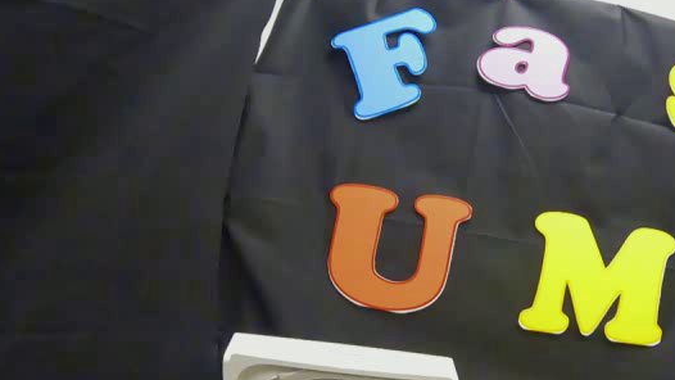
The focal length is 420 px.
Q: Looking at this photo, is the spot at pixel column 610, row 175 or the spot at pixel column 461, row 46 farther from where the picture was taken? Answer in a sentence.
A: Of the spot at pixel column 610, row 175 and the spot at pixel column 461, row 46, the camera is farther from the spot at pixel column 461, row 46.
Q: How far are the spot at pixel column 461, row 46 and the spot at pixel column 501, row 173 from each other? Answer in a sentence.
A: Measured point to point, the spot at pixel column 461, row 46 and the spot at pixel column 501, row 173 are 39.3 cm apart.
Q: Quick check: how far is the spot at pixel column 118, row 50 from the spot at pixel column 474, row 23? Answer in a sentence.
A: The spot at pixel column 118, row 50 and the spot at pixel column 474, row 23 sit about 83.9 cm from each other.
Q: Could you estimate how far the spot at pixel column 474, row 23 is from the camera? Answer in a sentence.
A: Seen from the camera, the spot at pixel column 474, row 23 lies at a depth of 95.8 cm.
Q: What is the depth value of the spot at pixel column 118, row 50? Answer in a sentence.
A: From the lens, the spot at pixel column 118, row 50 is about 72.8 cm away.
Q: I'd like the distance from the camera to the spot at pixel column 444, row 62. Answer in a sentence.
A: The z-distance from the camera to the spot at pixel column 444, row 62 is 95.0 cm.
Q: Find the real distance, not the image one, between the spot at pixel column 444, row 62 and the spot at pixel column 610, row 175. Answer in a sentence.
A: The distance from the spot at pixel column 444, row 62 to the spot at pixel column 610, row 175 is 49.6 cm.
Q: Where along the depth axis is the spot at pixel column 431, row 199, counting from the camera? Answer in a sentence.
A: The spot at pixel column 431, row 199 sits 88.2 cm from the camera.
